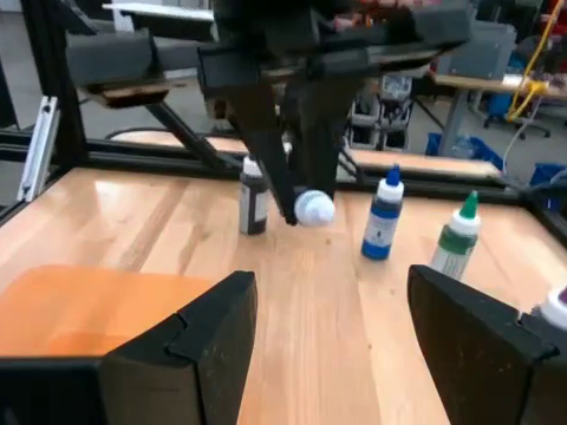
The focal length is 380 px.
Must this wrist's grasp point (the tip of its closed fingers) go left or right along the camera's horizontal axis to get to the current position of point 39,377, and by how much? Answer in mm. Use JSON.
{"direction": "left", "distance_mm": 37}

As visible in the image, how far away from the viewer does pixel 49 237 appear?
0.441 m

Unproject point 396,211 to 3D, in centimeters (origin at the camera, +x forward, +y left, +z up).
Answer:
(41.4, -12.4, 0.1)

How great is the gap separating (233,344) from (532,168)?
3198mm

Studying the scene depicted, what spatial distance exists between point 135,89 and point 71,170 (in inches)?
18.73

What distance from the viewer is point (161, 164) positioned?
588mm

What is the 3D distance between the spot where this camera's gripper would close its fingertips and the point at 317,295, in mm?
290

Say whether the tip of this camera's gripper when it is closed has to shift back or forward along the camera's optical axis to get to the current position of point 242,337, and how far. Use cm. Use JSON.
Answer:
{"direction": "back", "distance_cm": 2.3}

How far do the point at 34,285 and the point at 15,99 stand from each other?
338.3cm

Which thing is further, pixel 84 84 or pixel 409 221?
pixel 409 221

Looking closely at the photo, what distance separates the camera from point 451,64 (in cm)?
188.1

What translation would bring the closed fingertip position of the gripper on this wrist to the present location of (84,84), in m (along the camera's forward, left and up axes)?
(0.042, 0.092, 0.069)

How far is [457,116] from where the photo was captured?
219.8 cm

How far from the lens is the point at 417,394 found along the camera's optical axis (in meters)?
0.299

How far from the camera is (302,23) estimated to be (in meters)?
0.164

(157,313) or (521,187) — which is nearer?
(157,313)

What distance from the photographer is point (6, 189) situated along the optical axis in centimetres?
212.0

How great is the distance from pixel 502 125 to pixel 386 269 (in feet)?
12.545

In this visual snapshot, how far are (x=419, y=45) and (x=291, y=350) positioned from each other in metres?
0.255

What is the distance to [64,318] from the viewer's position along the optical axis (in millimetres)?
324

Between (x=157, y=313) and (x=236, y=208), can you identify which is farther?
(x=236, y=208)

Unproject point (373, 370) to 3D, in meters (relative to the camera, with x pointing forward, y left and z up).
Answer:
(0.316, -0.076, -0.133)

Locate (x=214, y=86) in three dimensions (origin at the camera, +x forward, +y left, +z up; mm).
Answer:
(163, 29, 53)

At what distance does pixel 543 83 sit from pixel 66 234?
2.293 m

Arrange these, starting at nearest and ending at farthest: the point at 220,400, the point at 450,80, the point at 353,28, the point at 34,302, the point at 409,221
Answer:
1. the point at 220,400
2. the point at 353,28
3. the point at 34,302
4. the point at 409,221
5. the point at 450,80

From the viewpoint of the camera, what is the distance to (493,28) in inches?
70.63

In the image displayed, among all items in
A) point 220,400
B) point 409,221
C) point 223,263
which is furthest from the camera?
point 409,221
